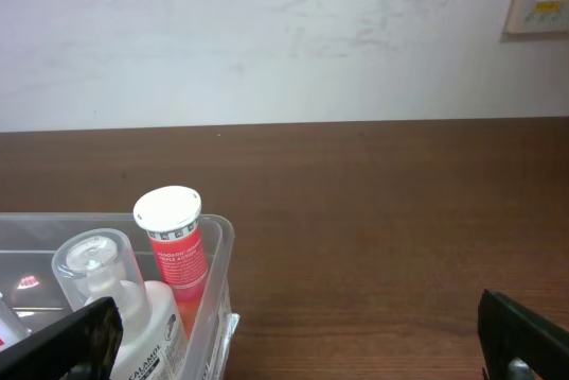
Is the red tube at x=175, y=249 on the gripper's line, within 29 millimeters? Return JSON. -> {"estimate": false}
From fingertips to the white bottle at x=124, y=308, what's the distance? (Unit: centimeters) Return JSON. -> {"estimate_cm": 4.2}
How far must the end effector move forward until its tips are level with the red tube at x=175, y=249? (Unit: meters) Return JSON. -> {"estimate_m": 0.077}
